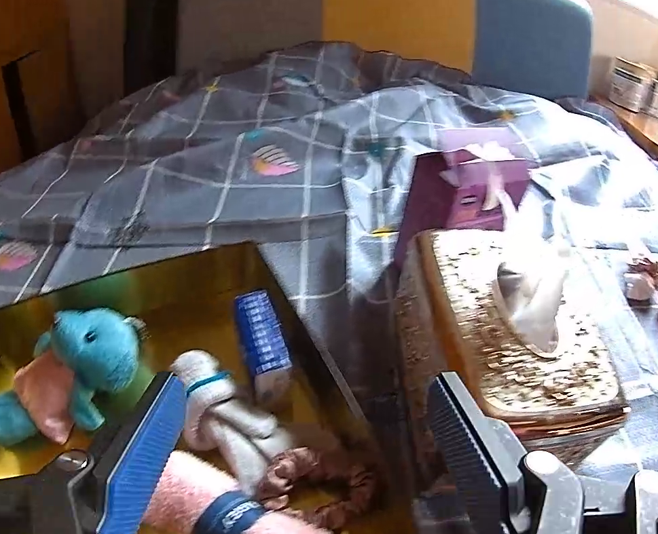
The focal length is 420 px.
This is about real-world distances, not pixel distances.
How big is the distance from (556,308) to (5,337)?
0.44 m

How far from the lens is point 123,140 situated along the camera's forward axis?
59.4 cm

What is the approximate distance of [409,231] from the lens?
0.39 m

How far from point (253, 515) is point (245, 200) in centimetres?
38.6

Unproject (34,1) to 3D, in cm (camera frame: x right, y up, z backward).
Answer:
(-88.7, 82.0, -83.8)

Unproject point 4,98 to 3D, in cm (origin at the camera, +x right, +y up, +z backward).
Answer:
(-89.9, 47.5, -83.1)

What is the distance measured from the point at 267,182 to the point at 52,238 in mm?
292

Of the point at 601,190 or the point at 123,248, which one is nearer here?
the point at 123,248

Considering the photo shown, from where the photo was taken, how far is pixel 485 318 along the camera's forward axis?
0.23 m

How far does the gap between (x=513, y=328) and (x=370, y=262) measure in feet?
0.70

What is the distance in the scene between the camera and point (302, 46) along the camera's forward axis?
2.969 feet

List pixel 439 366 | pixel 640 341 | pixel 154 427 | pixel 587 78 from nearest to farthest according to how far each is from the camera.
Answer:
pixel 154 427, pixel 439 366, pixel 640 341, pixel 587 78

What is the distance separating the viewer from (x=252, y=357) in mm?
270

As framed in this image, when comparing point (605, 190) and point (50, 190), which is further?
point (605, 190)

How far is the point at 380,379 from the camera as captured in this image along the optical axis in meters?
0.32

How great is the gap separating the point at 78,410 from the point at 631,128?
142.6cm

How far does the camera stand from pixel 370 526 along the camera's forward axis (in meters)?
0.22

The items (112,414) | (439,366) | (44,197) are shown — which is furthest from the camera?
(44,197)

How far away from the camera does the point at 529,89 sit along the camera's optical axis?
0.95 metres

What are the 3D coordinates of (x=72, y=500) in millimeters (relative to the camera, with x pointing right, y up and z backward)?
(-47, -44, -57)

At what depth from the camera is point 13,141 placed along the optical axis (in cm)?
90.8

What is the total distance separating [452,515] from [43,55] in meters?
1.46

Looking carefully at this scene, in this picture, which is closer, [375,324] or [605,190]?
[375,324]
